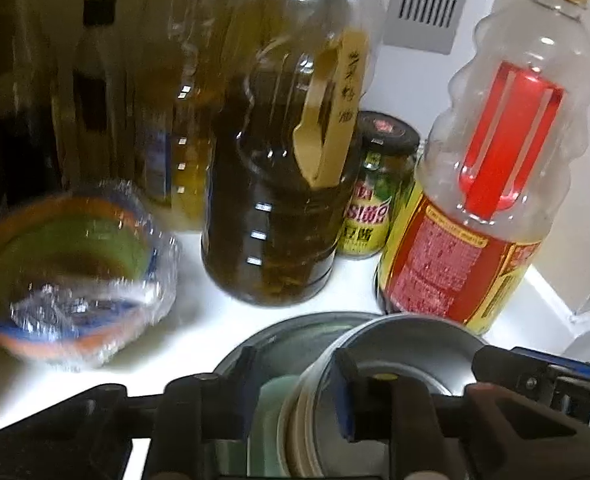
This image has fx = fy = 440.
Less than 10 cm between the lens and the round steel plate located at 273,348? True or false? False.
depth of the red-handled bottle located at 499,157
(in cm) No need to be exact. That's 24 cm.
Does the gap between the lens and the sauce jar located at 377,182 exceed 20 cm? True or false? True.
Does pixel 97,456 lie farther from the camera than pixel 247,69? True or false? False.
